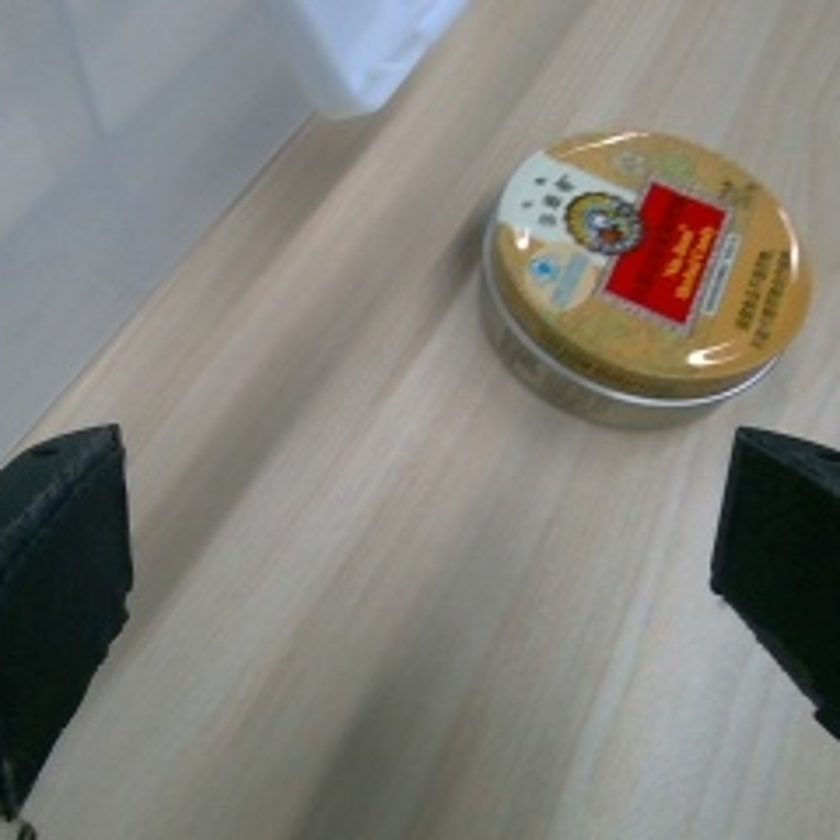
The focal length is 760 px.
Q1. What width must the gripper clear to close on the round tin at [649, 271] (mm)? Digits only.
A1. 70

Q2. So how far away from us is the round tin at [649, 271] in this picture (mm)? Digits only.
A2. 163

